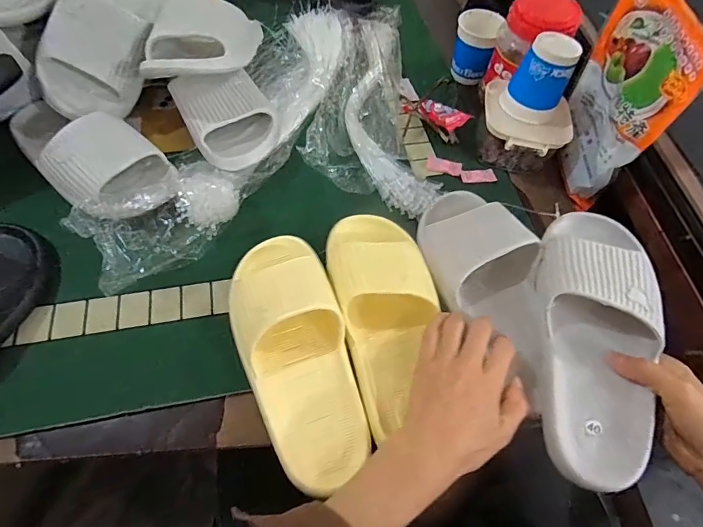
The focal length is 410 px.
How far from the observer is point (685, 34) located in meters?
0.380

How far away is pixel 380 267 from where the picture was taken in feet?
1.323

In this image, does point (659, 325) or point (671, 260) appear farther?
point (671, 260)

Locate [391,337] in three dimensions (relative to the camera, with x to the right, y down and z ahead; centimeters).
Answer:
(4.0, 7.4, 41.4)

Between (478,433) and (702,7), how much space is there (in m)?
0.737

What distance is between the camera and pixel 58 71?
505mm

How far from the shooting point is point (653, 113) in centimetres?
42.3

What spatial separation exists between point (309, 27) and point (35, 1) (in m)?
0.354

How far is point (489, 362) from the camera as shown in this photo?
1.184 feet

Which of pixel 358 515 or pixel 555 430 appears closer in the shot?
pixel 358 515

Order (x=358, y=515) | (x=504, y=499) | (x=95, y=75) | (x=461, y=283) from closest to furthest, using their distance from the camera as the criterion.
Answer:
(x=358, y=515), (x=461, y=283), (x=504, y=499), (x=95, y=75)

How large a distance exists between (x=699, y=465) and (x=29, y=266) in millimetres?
639

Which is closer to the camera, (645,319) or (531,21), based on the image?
(645,319)

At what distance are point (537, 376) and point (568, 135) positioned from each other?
30.7 cm

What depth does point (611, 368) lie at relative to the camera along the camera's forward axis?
36.5 centimetres

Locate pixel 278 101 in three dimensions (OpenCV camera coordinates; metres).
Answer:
(-0.100, -0.223, 0.570)

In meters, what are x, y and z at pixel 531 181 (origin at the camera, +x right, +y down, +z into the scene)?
(0.239, -0.109, 0.550)

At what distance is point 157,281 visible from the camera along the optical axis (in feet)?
1.446

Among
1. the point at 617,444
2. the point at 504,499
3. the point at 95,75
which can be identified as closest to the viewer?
the point at 617,444

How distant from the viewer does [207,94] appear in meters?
0.509

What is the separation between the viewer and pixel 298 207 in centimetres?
51.8

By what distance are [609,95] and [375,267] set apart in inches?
14.50
